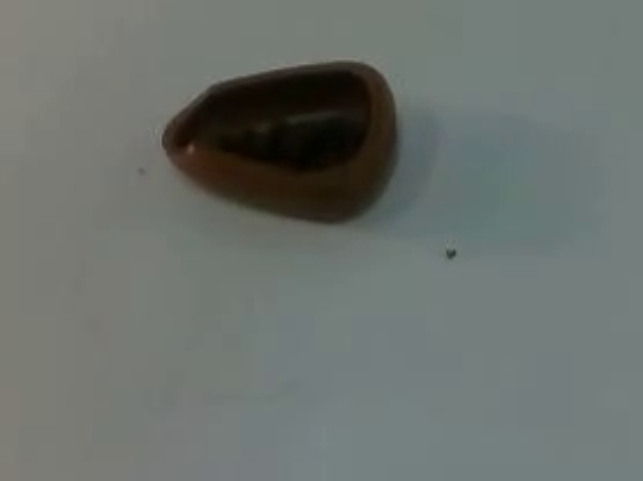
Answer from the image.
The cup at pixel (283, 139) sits 23.2 in from the camera.
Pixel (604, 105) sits 23.1 in from the camera.
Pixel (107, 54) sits 26.0 in from the camera.
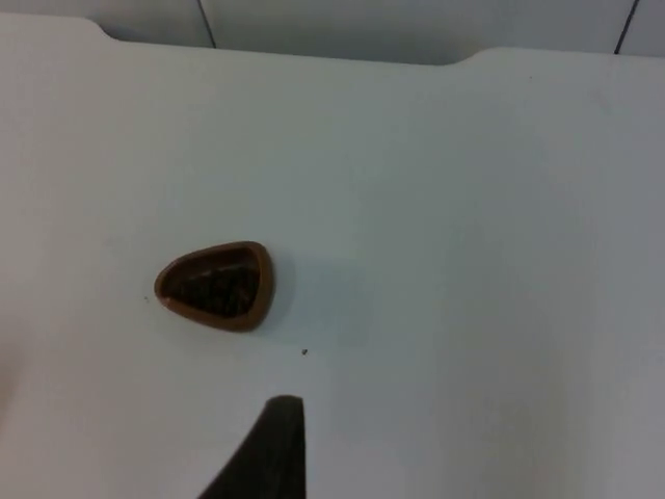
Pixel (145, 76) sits 25.1 in from the camera.
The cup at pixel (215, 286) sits 20.2 in from the camera.
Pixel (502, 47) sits 23.8 in from the camera.
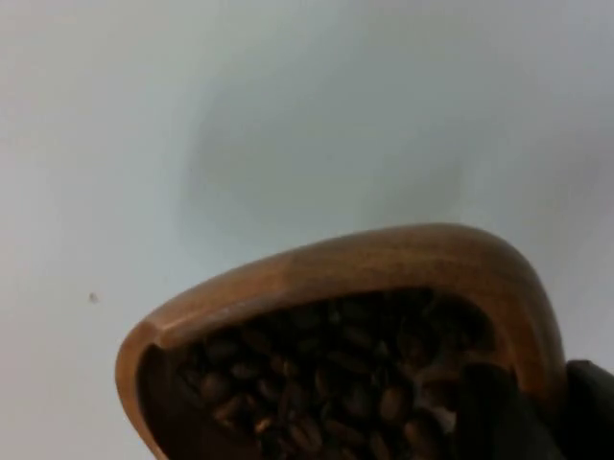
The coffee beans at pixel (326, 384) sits 4.8 in from the camera.
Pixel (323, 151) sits 8.1 in from the camera.
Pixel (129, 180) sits 8.3 in from the camera.
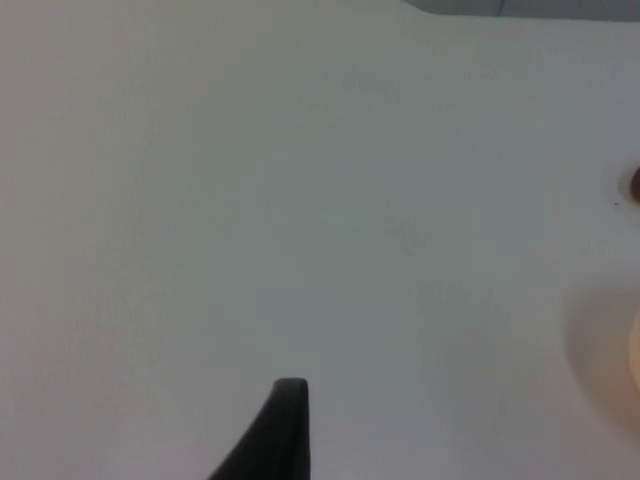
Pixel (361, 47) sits 25.5 in from the camera.
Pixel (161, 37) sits 24.8 in from the camera.
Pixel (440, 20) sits 27.1 in from the camera.
